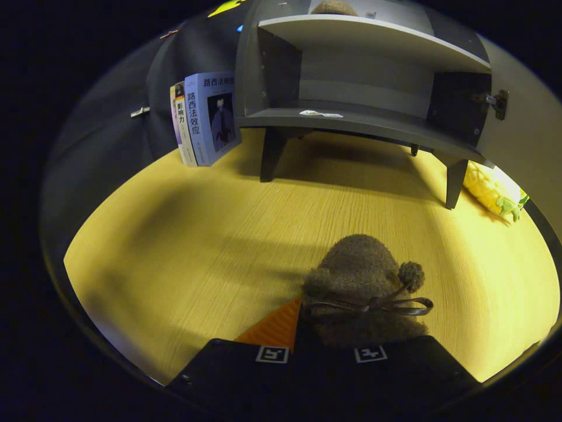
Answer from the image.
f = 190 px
Now find how far the grey shoe cabinet at [353, 120] is from the wooden table at [189, 246]. Roughly is fine. -> 271 millimeters
Say the depth of the wooden table at [189, 246]. Roughly is fine. -> 224 millimeters
the surface at [297, 292] further than 300 millimeters from cam -> nope
Need depth of the grey shoe cabinet at [353, 120] from the camera. Roughly is fine. -> 200 millimeters
does the small white scrap at [316, 113] sit closer to the lens than the surface at [352, 335] does -> nope
